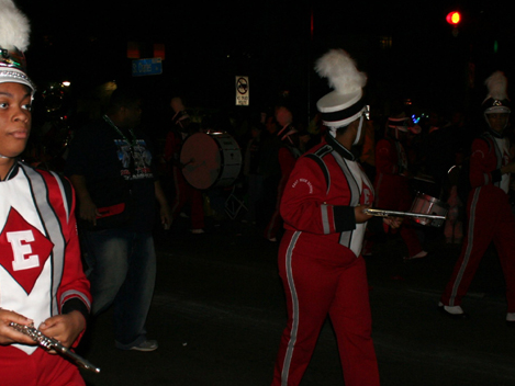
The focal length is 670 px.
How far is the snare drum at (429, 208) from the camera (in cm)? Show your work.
Endpoints: (411, 204), (446, 217)
Physical size ≈ 25.0 cm
Size in the image = √((446 − 411)² + (217 − 204)²) = 37 px
Distance = focal length × physical size / size in the image = 670 × 25.0 / 37 = 452.7 cm
